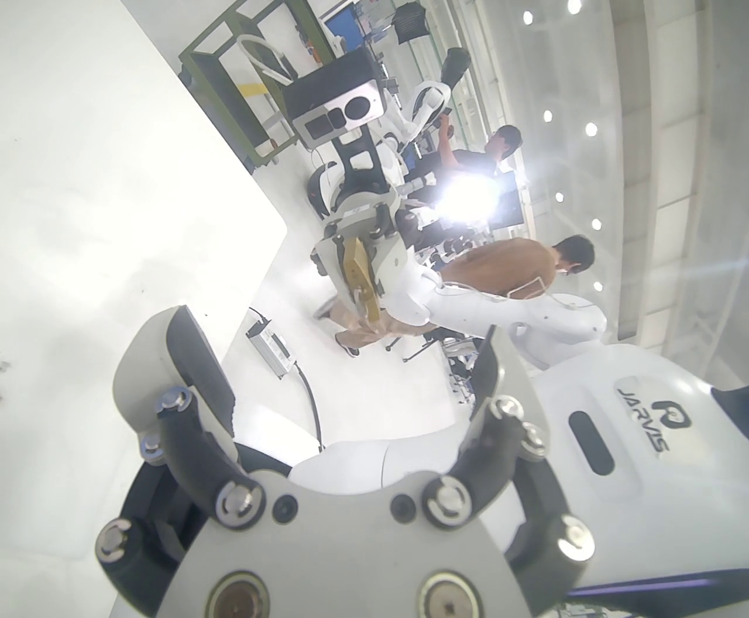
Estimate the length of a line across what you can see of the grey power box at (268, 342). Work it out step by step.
Actual size ≈ 27.7 cm
Edge pixels: (254, 324), (290, 371)
Size in the image = sqrt((290 - 254)^2 + (371 - 324)^2) = 59 px
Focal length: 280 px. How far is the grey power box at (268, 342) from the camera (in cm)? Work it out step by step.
Distance = focal length * actual size / size in the image = 280 * 27.7 / 59 = 131.5 cm
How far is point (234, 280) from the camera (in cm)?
47.8
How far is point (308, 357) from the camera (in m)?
1.662
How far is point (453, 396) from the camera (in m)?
4.758
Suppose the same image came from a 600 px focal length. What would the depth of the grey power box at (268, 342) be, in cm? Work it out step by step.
Distance = focal length * actual size / size in the image = 600 * 27.7 / 59 = 281.7 cm
